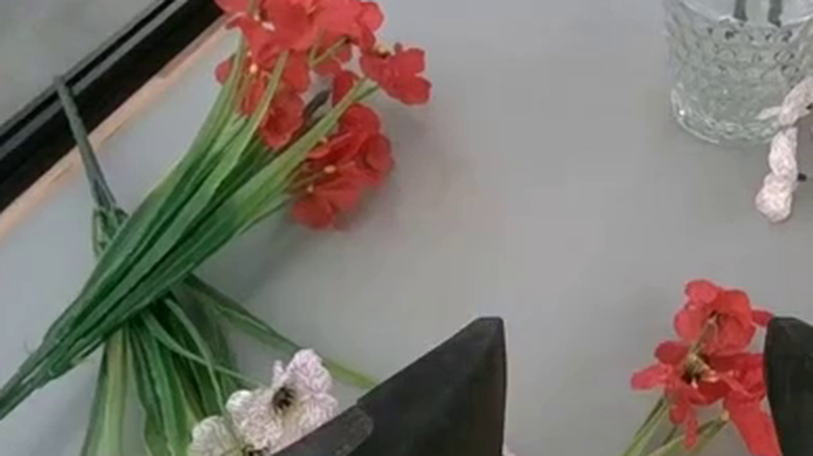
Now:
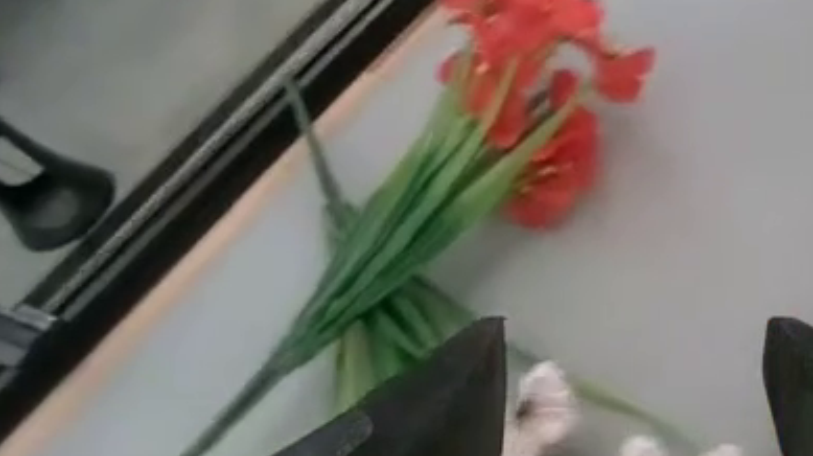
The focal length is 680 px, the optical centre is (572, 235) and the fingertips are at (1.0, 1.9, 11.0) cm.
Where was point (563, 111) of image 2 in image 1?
[338, 109]
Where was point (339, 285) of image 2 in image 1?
[100, 291]
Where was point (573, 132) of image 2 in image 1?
[353, 131]
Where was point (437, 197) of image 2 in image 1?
[206, 196]
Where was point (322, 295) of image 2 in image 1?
[81, 303]
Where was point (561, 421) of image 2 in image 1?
[321, 407]
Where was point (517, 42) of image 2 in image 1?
[286, 41]
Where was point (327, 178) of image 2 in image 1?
[97, 183]
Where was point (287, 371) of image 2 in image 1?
[41, 381]
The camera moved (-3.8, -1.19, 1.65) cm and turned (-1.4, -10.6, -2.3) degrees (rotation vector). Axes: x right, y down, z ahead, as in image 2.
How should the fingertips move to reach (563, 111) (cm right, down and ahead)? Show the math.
Same point in image 1: (338, 109)
Lens distortion: small
Without the rotation = (338, 109) rotated by (1.4, 10.6, 2.3) degrees = (476, 91)
Shift in x = 476 − 563 = -87 px
Pixels from centre = 476 − 572 = -96 px
Depth = (focal length × move right − pixels from centre × move ahead) ÷ shift = (680 × (-3.8) − (-96) × 1.65) ÷ (-87) = (-2584 − (-158.4)) ÷ (-87) = -2425.6 ÷ (-87) = 27.9 cm
Right of the camera = (x − centre x) × depth ÷ focal length = (563 − 572) × 27.9 ÷ 680 = -0.4 cm
Down from the camera = (y − centre y) × depth ÷ focal length = (111 − 235) × 27.9 ÷ 680 = -5.1 cm
Offset = (right, down, depth) − fingertips = (-0.4, -5.1, 27.9) − (1.0, 1.9, 11.0) = (-1.4, -7.0, 16.9) cm
Would closing now pinch that exact spot? no
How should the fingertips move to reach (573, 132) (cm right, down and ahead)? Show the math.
Same point in image 1: (353, 131)
Lens distortion: small
Without the rotation = (353, 131) rotated by (1.4, 10.6, 2.3) degrees = (489, 112)
Shift in x = 489 − 573 = -84 px
Pixels from centre = 489 − 572 = -83 px
Depth = (focal length × move right − pixels from centre × move ahead) ÷ shift = (680 × (-3.8) − (-83) × 1.65) ÷ (-84) = (-2584 − (-136.95)) ÷ (-84) = -2447.05 ÷ (-84) = 29.1 cm
Right of the camera = (x − centre x) × depth ÷ focal length = (573 − 572) × 29.1 ÷ 680 = 0.0 cm
Down from the camera = (y − centre y) × depth ÷ focal length = (132 − 235) × 29.1 ÷ 680 = -4.4 cm
Offset = (right, down, depth) − fingertips = (0.0, -4.4, 29.1) − (1.0, 1.9, 11.0) = (-1.0, -6.3, 18.1) cm
Would closing now pinch that exact spot? no
